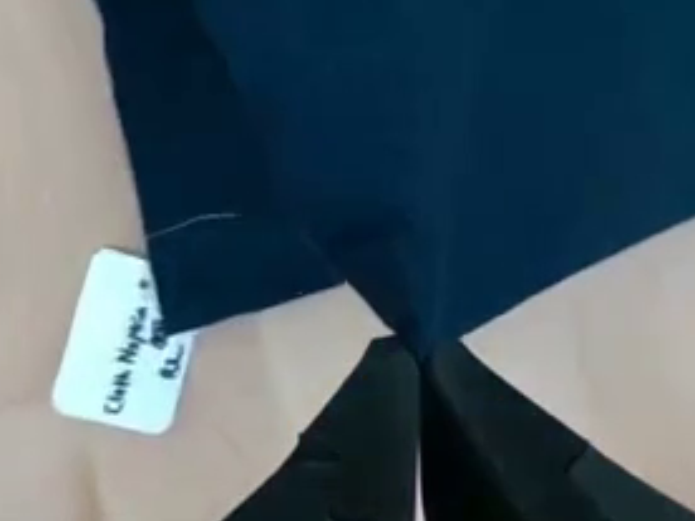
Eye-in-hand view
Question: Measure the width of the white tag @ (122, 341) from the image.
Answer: Around 3.6 centimetres

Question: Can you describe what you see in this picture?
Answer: A dark gripper is pinching a dark blue cloth over a light, wood-like surface, with a white handwritten tag partly under the cloth's edge.

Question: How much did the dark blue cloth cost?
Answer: I can't tell its price from the photo.

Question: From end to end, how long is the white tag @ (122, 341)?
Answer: Around 5.1 centimetres

